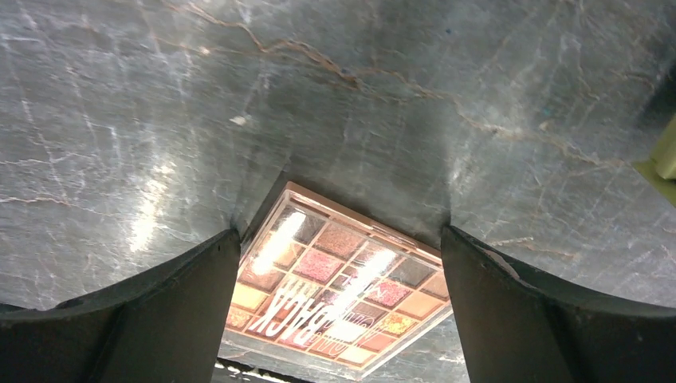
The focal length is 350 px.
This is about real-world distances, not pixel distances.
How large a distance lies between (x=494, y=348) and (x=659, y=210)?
0.108 meters

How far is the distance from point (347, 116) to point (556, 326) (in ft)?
0.271

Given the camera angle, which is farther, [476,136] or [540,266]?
[540,266]

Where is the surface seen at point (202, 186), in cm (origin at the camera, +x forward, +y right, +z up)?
(13.4, -5.5, 0.2)

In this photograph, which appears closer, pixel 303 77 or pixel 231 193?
pixel 303 77

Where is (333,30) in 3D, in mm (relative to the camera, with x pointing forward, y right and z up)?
(101, -3, 47)

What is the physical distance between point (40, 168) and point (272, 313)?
0.117 meters

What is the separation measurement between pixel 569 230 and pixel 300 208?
0.118 m

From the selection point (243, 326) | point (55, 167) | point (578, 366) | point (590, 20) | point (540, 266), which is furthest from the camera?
point (243, 326)

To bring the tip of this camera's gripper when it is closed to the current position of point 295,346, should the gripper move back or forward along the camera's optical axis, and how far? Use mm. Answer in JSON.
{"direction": "forward", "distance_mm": 49}

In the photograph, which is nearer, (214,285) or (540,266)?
(214,285)

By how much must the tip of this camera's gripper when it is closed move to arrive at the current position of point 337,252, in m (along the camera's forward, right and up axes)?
(0.006, -0.001, -0.008)

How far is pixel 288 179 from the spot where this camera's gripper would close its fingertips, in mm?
35

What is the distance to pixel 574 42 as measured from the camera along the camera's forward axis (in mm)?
103

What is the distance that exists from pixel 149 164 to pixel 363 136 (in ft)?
0.264

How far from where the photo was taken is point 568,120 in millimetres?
118

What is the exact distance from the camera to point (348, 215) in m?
0.143

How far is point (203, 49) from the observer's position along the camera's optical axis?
0.104 meters

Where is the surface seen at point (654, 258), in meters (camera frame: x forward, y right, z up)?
(0.162, 0.148, -0.032)

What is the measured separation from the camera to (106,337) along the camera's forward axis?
6.4 centimetres

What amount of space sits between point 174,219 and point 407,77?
0.359 feet

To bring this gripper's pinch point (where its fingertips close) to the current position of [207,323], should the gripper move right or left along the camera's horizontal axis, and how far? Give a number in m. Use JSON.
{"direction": "left", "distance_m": 0.042}

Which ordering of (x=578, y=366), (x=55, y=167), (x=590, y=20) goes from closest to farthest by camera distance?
(x=578, y=366) < (x=590, y=20) < (x=55, y=167)

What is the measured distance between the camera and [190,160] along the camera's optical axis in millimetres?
127

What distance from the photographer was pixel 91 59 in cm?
10.5

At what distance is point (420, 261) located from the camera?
16.0 centimetres

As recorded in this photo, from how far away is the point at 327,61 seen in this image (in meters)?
0.106
